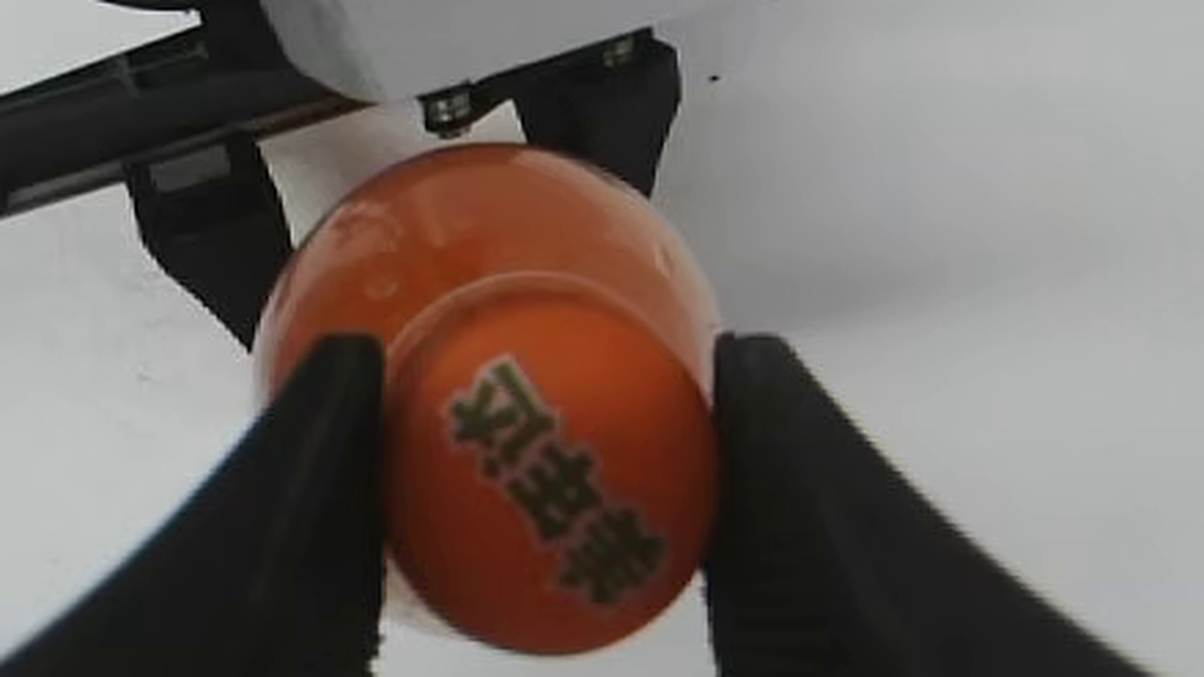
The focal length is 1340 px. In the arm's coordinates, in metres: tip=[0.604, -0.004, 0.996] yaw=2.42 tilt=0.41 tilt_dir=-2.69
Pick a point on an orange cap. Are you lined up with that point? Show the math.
Orange cap: at (555, 475)
Where the gripper would land: (553, 443)
Gap right in the picture ≈ -0.002 m
Gap up in the picture ≈ -0.001 m
Picture right, in the arm's axes = (cos(yaw), sin(yaw)) = (cos(2.42), sin(2.42)) = (-0.751, 0.661)
Picture up, in the arm's axes = (-sin(yaw), cos(yaw)) = (-0.661, -0.751)
Move = gap right * picture right + gap up * picture up = -0.002 * (-0.751, 0.661) + (-0.001) * (-0.661, -0.751) = (0.002, -0.001) m
New position = tip + move = (0.604, -0.004) + (0.002, -0.001) = (0.606, -0.005) m
Length of the move = sqrt(0.002^2 + (-0.001)^2) = 0.002 m
Lined up (within 0.02 m)? 0.002 < 0.02, so yes
